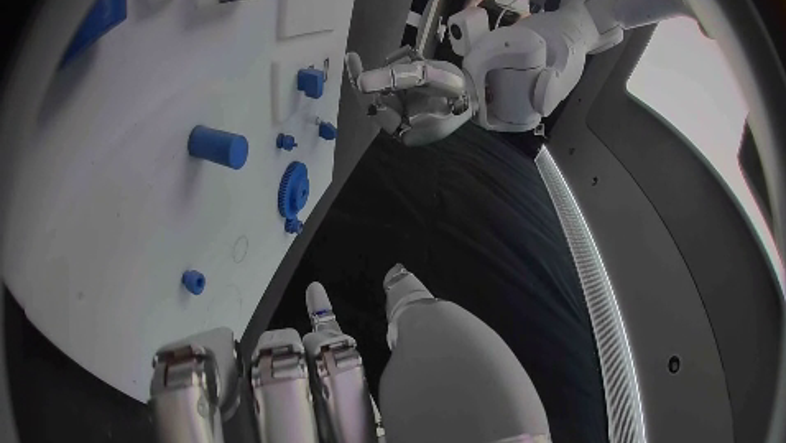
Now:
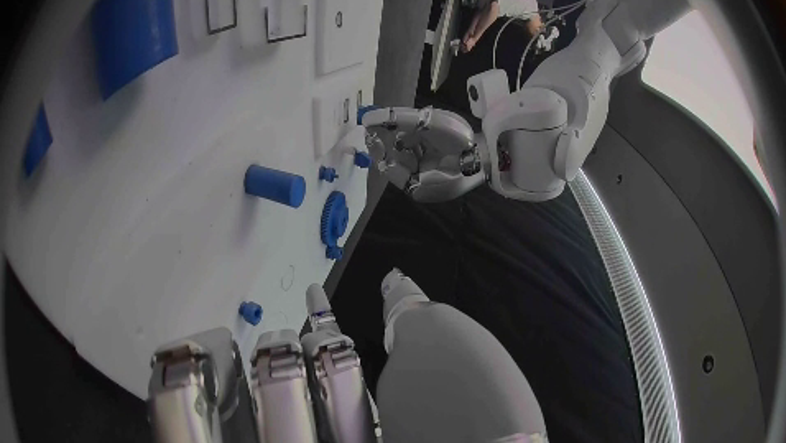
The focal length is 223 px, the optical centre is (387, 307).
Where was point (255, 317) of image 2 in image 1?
[197, 286]
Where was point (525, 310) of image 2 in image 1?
[493, 298]
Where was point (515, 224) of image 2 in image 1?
[488, 214]
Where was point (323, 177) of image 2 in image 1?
[281, 144]
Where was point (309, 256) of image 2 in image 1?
[266, 228]
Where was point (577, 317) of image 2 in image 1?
[545, 309]
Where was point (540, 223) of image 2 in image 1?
[512, 215]
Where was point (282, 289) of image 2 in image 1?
[233, 260]
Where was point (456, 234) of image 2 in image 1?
[427, 219]
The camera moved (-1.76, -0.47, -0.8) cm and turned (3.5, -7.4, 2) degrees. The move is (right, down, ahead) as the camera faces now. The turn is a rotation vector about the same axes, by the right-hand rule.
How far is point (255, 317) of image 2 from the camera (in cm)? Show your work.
In image 1: (197, 286)
Lens distortion: too large to triangulate
Depth by eye ≈ 14.1 cm
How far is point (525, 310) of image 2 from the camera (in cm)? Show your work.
In image 1: (493, 298)
Lens distortion: too large to triangulate
Depth by eye ≈ 92.7 cm
